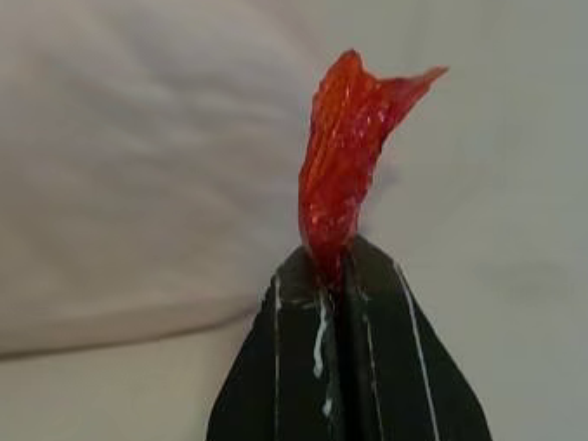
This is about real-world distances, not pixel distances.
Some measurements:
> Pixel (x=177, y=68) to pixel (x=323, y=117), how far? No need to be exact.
5 inches
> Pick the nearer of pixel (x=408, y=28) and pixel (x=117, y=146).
Pixel (x=117, y=146)
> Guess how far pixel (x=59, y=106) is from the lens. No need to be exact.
8 inches
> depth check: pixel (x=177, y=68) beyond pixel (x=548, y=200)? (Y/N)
N
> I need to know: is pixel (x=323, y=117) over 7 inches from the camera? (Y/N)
N
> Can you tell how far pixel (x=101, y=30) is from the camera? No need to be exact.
8 inches
